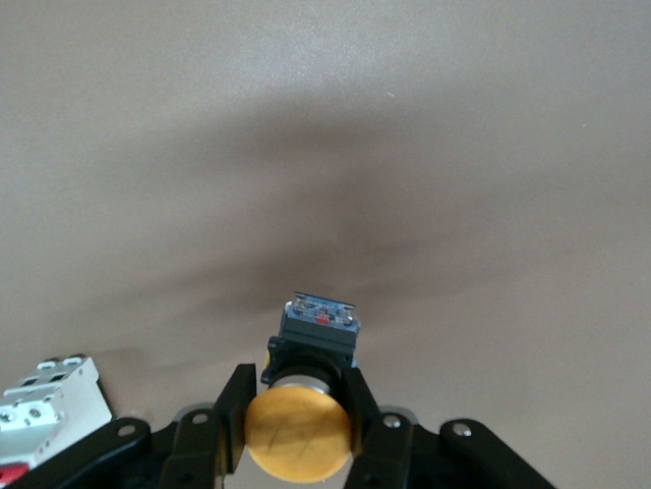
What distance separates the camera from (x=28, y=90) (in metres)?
0.201

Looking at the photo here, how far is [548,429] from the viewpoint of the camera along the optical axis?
288mm

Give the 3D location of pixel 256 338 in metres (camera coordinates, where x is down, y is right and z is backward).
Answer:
(0.060, -0.046, -0.255)

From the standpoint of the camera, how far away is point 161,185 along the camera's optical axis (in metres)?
0.220

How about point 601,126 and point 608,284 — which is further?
point 608,284

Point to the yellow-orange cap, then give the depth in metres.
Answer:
[297, 437], 0.129 metres

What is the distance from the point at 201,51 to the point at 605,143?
0.734 ft

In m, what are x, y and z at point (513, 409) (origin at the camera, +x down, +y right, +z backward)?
(0.117, 0.133, -0.281)

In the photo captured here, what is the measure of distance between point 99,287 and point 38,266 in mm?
37

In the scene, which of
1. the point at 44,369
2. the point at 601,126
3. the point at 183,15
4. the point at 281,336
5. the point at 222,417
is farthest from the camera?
the point at 44,369

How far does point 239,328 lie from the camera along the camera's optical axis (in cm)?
25.2

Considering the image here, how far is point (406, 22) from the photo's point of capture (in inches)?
7.68

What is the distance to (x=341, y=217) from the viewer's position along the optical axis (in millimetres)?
229

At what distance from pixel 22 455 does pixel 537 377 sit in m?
0.313

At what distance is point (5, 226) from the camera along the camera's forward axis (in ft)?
0.738

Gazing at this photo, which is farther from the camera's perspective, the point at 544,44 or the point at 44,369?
the point at 44,369

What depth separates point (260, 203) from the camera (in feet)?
0.736

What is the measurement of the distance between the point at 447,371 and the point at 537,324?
67 mm
